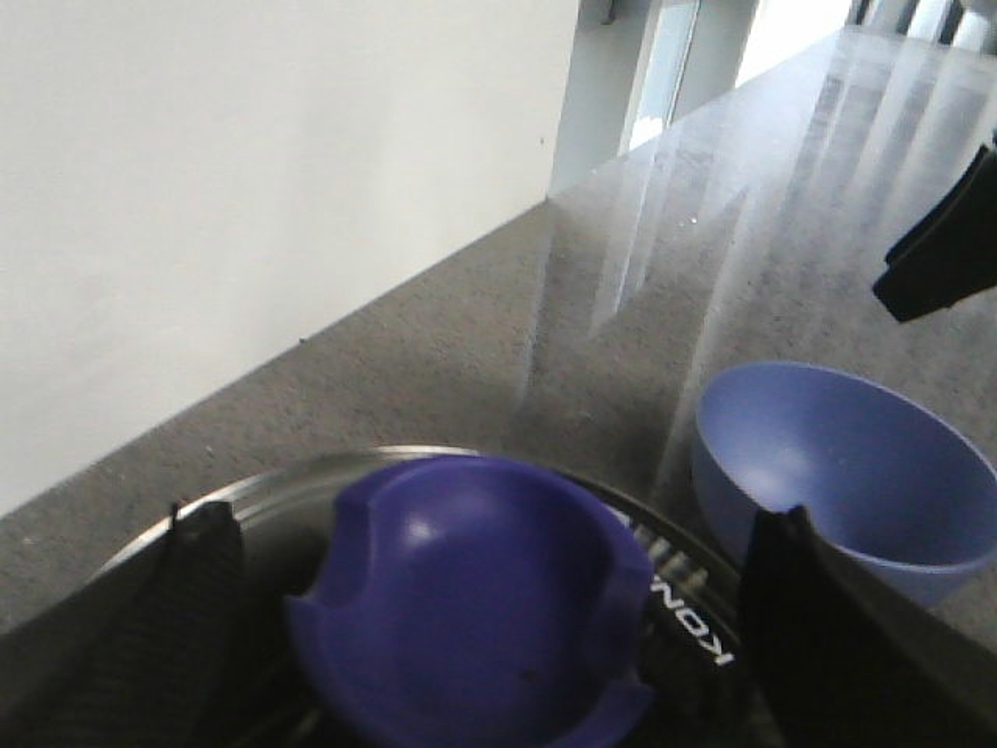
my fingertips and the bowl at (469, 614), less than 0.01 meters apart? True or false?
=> False
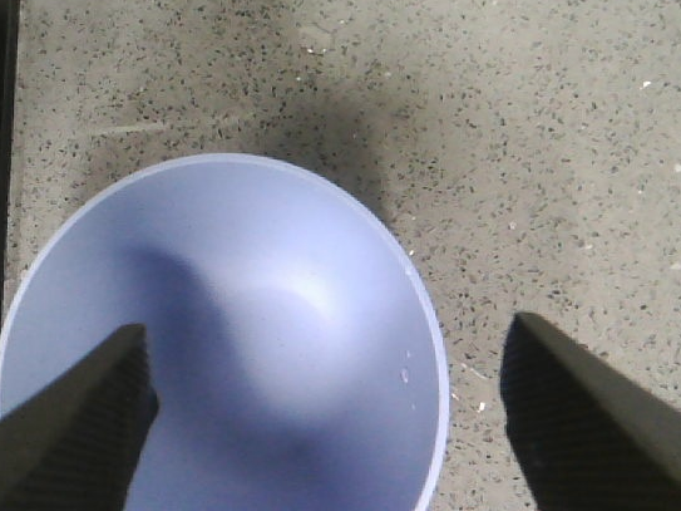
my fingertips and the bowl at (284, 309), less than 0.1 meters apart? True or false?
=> False
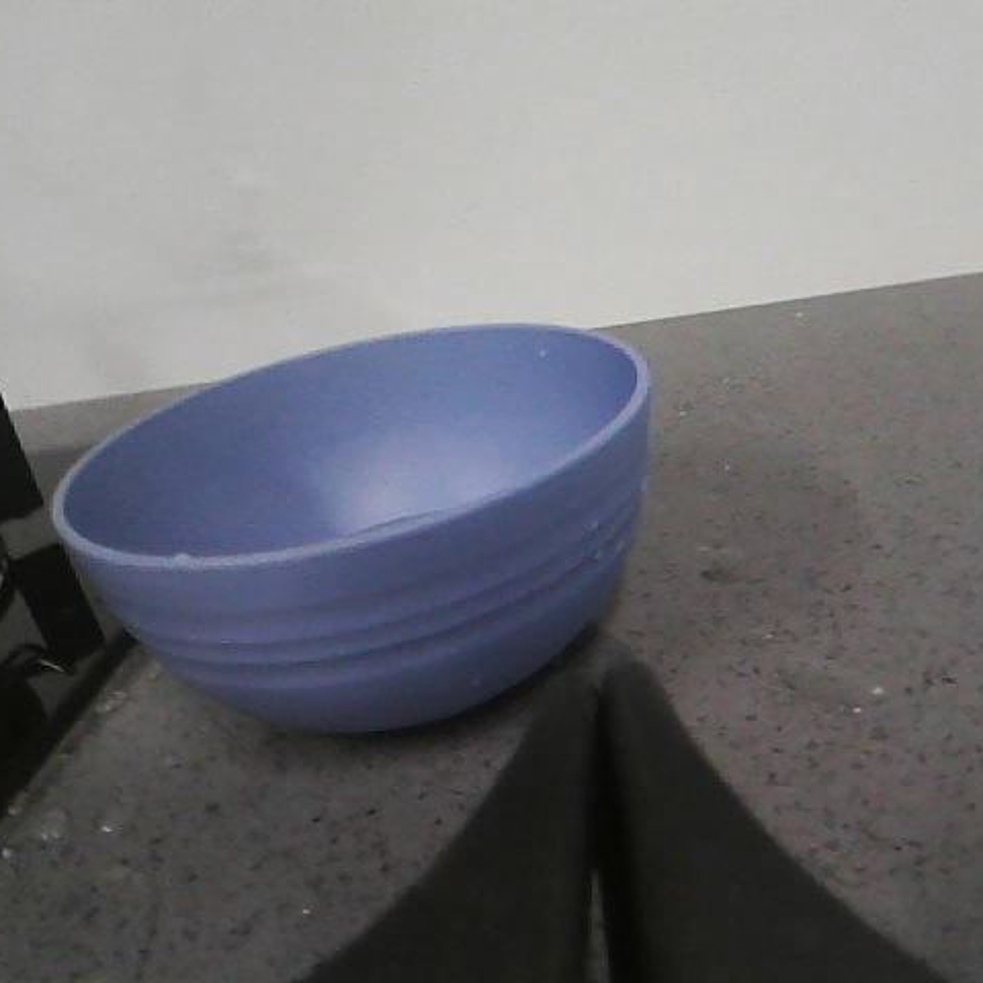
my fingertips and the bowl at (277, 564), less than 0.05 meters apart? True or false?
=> False
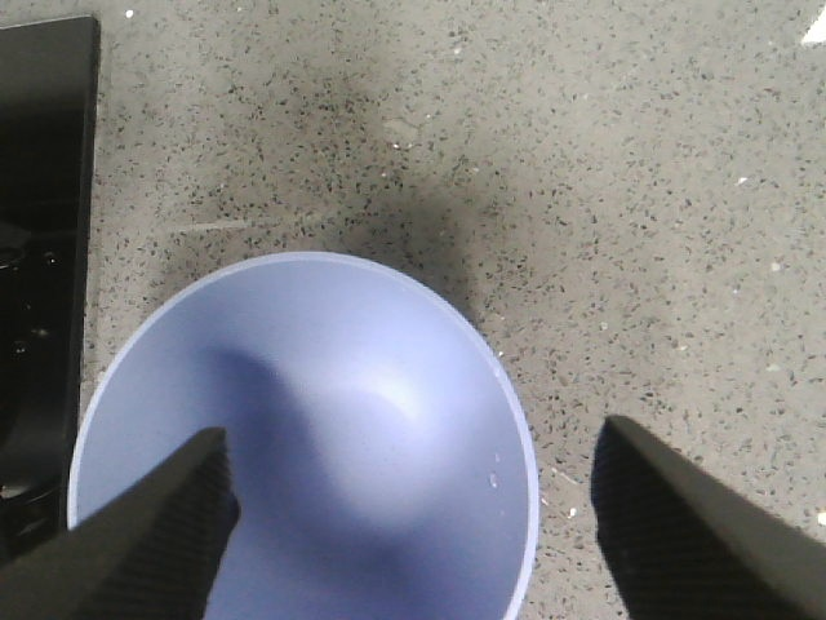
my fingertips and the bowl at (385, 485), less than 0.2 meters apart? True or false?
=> True
